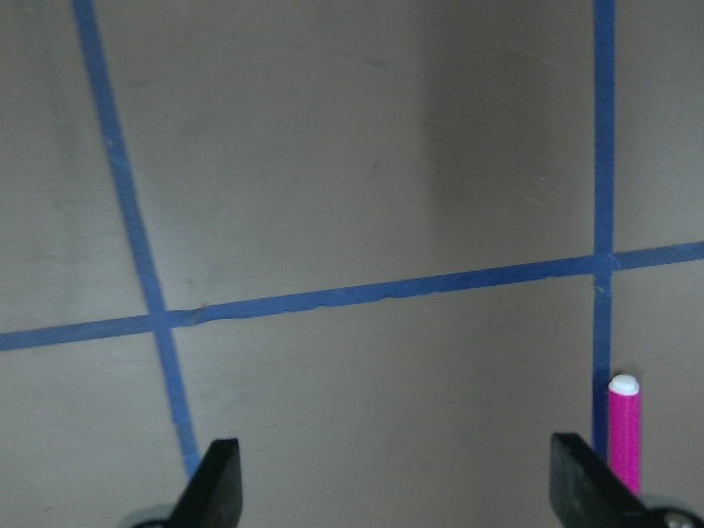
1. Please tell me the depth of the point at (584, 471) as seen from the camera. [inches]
The point at (584, 471) sits about 4.9 inches away.
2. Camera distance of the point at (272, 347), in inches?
The camera is 11.0 inches from the point at (272, 347).
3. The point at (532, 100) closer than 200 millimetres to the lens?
no
